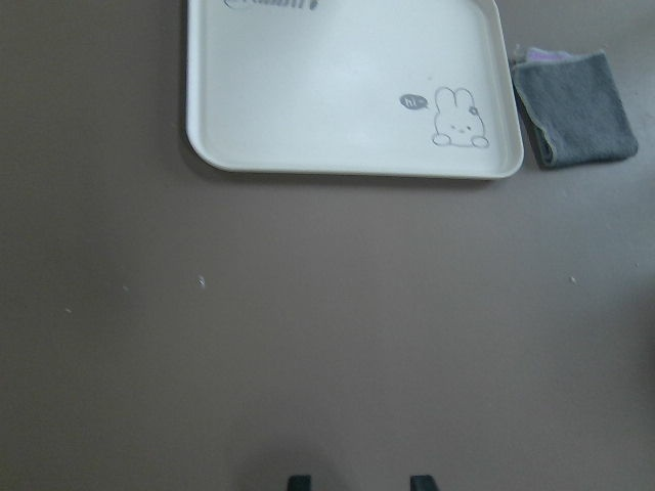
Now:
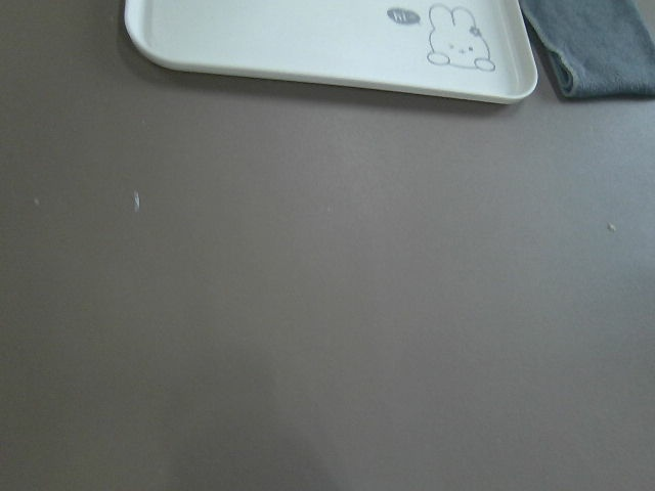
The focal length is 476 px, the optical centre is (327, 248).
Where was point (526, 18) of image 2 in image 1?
[517, 95]
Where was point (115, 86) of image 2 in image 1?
[180, 186]
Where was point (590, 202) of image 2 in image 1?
[560, 263]
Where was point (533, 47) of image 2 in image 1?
[522, 122]
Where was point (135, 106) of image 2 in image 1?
[197, 203]
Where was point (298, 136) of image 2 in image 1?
[327, 221]
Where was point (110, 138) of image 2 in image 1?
[180, 233]
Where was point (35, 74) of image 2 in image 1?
[116, 179]
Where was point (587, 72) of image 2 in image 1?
[565, 144]
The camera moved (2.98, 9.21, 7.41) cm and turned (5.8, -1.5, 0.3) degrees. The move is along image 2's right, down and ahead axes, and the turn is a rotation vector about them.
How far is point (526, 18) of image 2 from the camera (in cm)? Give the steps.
In image 1: (517, 95)
Lens distortion: small
With the camera's turn undone = (517, 95) rotated by (-5.8, 1.5, -0.3) degrees = (526, 144)
Disparity in y = 144 − 18 = 126 px
Pixels from centre = 144 − 248 = -104 px
Depth = (focal length × move down − pixels from centre × move ahead) / disparity = (476 × 9.21 − (-104) × 7.41) / 126 = (4383.96 − (-770.64)) / 126 = 5154.6 / 126 = 40.9 cm
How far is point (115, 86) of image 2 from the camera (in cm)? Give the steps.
In image 1: (180, 186)
Lens distortion: small
With the camera's turn undone = (180, 186) rotated by (-5.8, 1.5, -0.3) degrees = (194, 236)
Disparity in y = 236 − 86 = 150 px
Pixels from centre = 236 − 248 = -12 px
Depth = (focal length × move down − pixels from centre × move ahead) / disparity = (476 × 9.21 − (-12) × 7.41) / 150 = (4383.96 − (-88.92)) / 150 = 4472.88 / 150 = 29.8 cm
